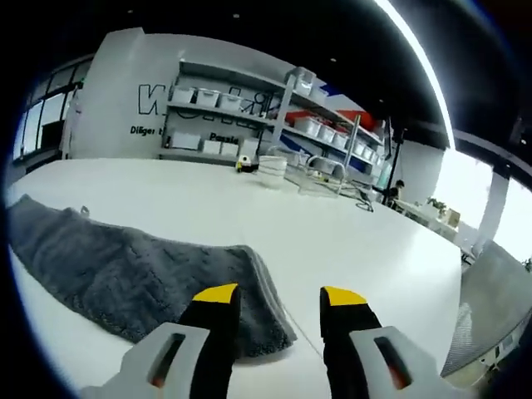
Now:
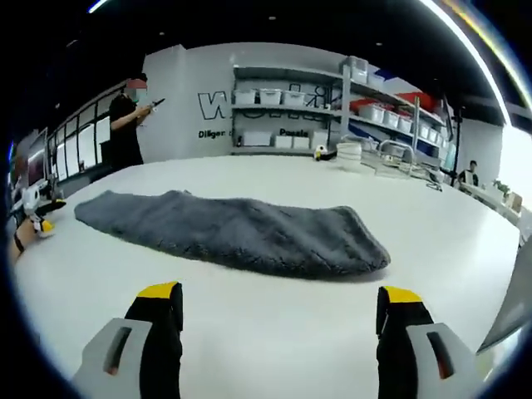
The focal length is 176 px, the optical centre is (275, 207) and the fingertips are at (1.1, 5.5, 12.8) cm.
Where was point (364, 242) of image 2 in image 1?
[260, 309]
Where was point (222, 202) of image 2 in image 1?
[107, 232]
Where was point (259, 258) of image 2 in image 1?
[125, 330]
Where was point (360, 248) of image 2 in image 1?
[254, 319]
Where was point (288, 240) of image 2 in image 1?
[158, 306]
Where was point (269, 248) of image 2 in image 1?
[137, 314]
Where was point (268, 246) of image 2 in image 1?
[137, 311]
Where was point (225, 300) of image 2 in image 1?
out of view
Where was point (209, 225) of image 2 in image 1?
[86, 268]
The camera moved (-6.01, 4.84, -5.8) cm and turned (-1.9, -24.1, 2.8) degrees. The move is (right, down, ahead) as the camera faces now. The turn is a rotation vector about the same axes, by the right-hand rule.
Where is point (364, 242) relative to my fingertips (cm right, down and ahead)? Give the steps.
In image 1: (260, 309)
Lens distortion: too large to triangulate
Estimated depth: about 20.3 cm
Right of the camera: about 11.4 cm
Down from the camera: about 4.5 cm
Offset = (right, down, depth) - fingertips = (11.4, 4.5, 20.3) - (1.1, 5.5, 12.8) = (10.3, -1.0, 7.5) cm
Between the fingers? no
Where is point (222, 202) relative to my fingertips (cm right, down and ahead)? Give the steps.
In image 1: (107, 232)
Lens distortion: too large to triangulate
Estimated depth: about 31.5 cm
Right of the camera: about -9.9 cm
Down from the camera: about -0.9 cm
Offset = (right, down, depth) - fingertips = (-9.9, -0.9, 31.5) - (1.1, 5.5, 12.8) = (-11.0, -6.4, 18.7) cm
Between the fingers? no
